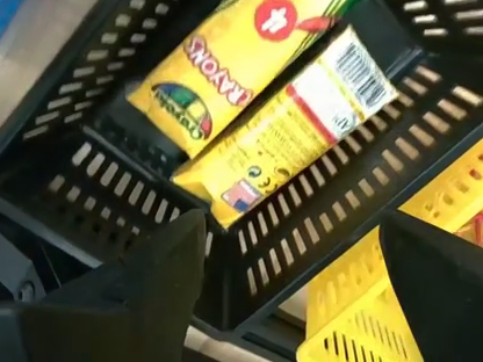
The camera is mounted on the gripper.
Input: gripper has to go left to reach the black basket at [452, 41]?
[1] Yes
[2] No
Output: [2]
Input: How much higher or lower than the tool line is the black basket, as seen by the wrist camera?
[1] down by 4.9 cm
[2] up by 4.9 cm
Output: [2]
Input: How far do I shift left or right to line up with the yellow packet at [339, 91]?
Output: Right by 1.8 cm
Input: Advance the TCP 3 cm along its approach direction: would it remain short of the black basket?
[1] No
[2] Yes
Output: [2]
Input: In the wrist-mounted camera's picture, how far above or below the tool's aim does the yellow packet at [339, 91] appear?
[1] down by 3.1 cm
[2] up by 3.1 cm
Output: [2]
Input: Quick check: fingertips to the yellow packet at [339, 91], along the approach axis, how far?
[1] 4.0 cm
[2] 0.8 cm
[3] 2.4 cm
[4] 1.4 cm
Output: [1]
